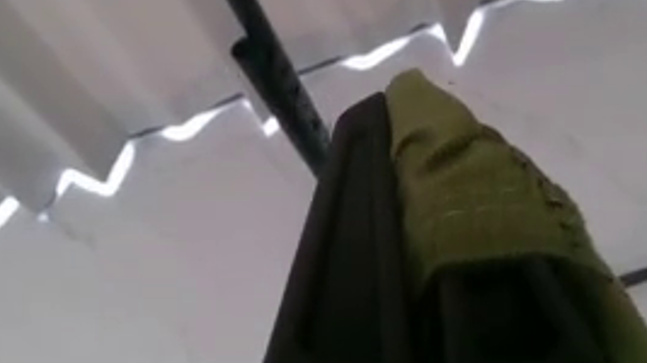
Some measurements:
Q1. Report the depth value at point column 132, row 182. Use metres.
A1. 1.690 m from the camera.

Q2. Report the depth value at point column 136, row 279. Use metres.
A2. 1.529 m from the camera.

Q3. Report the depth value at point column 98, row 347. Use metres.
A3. 1.469 m from the camera.

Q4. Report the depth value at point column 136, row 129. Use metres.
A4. 1.726 m from the camera.

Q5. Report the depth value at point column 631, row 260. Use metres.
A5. 1.191 m from the camera.

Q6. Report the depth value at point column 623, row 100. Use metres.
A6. 1.358 m from the camera.

